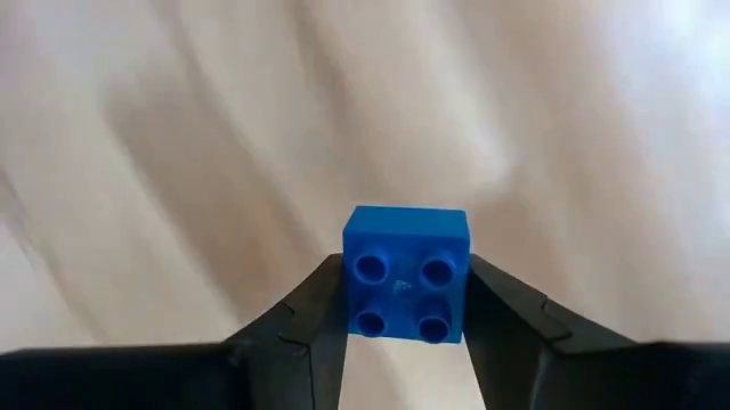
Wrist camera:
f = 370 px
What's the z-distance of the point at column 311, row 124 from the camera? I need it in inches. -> around 6 in
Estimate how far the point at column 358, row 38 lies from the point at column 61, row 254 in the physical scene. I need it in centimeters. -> around 14 cm
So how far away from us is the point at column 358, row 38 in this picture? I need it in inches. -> around 6 in
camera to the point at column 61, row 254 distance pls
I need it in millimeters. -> around 142 mm
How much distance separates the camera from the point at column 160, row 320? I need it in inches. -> around 6 in
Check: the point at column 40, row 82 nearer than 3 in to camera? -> no
